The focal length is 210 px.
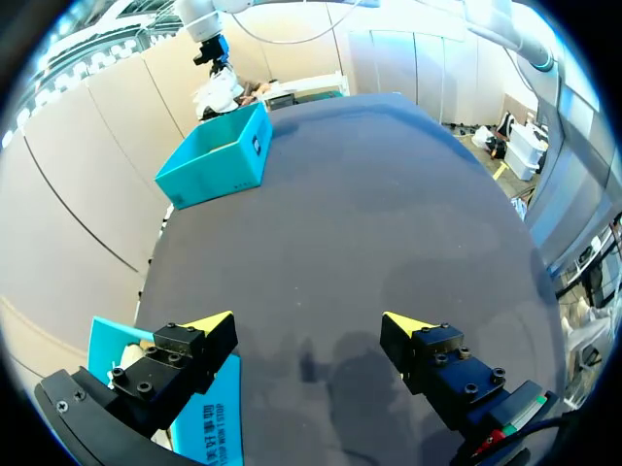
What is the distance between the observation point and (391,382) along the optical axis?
0.703 feet

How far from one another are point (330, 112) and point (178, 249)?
2.519ft

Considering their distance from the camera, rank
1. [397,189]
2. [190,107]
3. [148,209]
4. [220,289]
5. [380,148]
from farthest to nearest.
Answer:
[190,107] → [148,209] → [380,148] → [397,189] → [220,289]

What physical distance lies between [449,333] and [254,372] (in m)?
0.30

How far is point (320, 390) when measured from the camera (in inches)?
9.03

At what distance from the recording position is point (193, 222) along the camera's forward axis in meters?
0.50

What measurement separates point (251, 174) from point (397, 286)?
0.42 m

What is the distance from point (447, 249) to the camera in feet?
1.01

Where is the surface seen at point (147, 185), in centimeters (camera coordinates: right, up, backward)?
(-160.0, 51.5, -151.6)

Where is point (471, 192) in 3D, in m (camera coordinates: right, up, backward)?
(0.383, 0.107, -0.365)

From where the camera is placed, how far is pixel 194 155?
0.66m

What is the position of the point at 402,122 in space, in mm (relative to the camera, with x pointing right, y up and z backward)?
(337, 415, -601)

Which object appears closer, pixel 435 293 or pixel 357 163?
pixel 435 293

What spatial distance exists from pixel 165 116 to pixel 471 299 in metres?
2.79

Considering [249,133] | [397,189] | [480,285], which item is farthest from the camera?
[249,133]

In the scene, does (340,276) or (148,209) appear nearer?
(340,276)

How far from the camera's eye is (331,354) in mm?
259

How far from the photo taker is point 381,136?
560 millimetres

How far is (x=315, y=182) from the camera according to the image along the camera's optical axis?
48.3cm

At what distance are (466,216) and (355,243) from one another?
25.5 centimetres

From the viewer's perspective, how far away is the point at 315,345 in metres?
0.27

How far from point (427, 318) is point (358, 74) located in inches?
91.74

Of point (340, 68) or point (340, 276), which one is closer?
point (340, 276)
